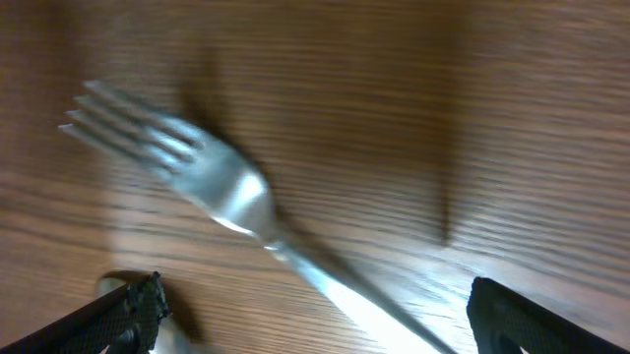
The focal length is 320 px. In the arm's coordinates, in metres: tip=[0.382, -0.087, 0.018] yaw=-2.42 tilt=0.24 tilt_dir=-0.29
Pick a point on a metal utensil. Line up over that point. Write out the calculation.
Metal utensil: pixel (139, 133)
Spot straight below the gripper: (321, 253)
Offset right in the picture ≈ -0.067 m
Offset up in the picture ≈ 0.045 m
Picture right, in the arm's axes = (cos(yaw), sin(yaw)) = (cos(-2.42), sin(-2.42)) = (-0.751, -0.661)
Picture up, in the arm's axes = (-sin(yaw), cos(yaw)) = (0.661, -0.751)
Move = offset right · picture right + offset up · picture up = -0.067 · (-0.751, -0.661) + 0.045 · (0.661, -0.751) = (0.080, 0.010) m
Target = tip + move = (0.382, -0.087) + (0.080, 0.010) = (0.462, -0.077) m
Length of the move = √(0.080² + 0.010²) = 0.081 m
Lined up already (within 0.02 m)? 0.081 ≥ 0.02, so no
